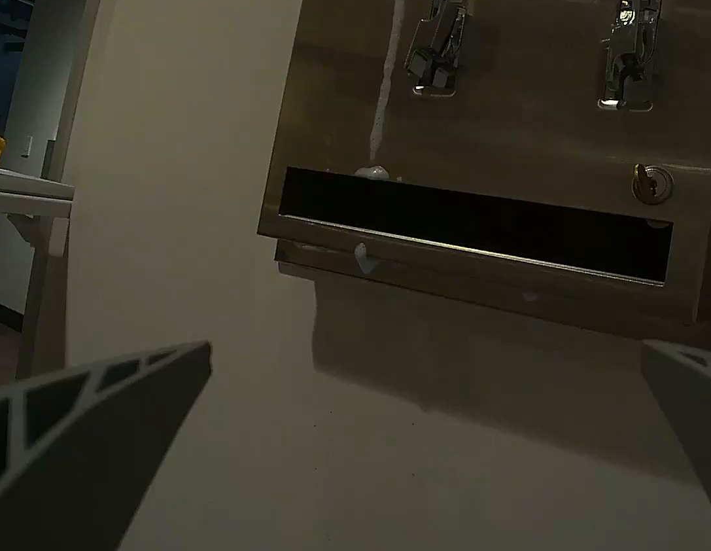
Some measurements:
How distant is the key lock at <654, 184> from pixel <6, 319>? Give it in inches.
171.5
How far are pixel <641, 414> and pixel <305, 498> from each other? Give it in inches.
10.5
Does the key lock at <654, 184> sit beyond the 5.3 inches mark from the camera?
yes
Which one is less deep in the scene, pixel <420, 3> or pixel <664, 376>?
pixel <664, 376>
What's the depth to pixel <305, 498>? Give it in inches.
20.3
Pixel <641, 414> — depth? Give it in inches.
15.2
What depth does the camera see pixel <207, 127> at? Give it in inches.
22.8
whether pixel <6, 319> is farther from the viewer than pixel <551, 247>
yes
